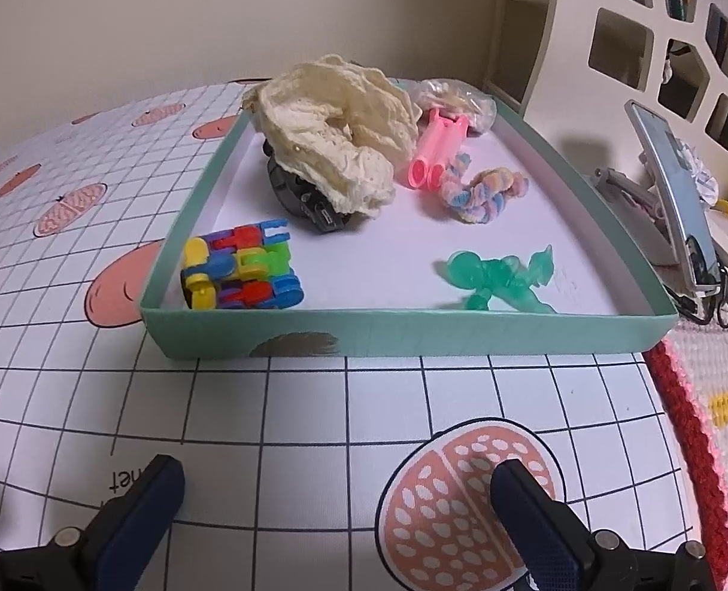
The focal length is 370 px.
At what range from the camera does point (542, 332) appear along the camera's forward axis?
13.2 cm

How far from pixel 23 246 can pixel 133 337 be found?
177 mm

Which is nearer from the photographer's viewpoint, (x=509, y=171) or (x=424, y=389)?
(x=424, y=389)

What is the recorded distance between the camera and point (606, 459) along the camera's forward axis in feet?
0.377

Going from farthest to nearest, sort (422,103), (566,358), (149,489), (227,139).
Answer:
(422,103) > (227,139) > (566,358) > (149,489)

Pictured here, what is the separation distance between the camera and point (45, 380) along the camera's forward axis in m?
0.120

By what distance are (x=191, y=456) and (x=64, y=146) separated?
484mm

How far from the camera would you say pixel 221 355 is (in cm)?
13.1

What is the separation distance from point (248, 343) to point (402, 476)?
0.232 feet

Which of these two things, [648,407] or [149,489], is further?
[648,407]

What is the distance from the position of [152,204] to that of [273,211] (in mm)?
93

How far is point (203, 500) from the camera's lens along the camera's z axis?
97mm

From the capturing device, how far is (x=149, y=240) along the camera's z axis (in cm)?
18.8

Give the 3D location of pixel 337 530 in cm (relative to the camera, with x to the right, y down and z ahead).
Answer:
(-0.7, 7.1, 9.5)

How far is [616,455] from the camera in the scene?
4.57 inches

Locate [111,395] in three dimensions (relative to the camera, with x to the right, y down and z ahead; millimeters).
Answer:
(-102, 37, 119)

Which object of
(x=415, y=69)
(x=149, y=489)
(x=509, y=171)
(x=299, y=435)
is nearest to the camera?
(x=149, y=489)

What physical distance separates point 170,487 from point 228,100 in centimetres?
43.8

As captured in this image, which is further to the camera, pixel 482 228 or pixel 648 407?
pixel 482 228

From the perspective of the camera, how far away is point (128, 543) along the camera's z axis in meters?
0.057

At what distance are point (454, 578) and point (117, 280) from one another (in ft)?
0.668

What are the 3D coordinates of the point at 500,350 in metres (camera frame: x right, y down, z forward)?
(0.056, 0.021, 0.142)

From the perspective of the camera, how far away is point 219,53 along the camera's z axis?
0.471 metres
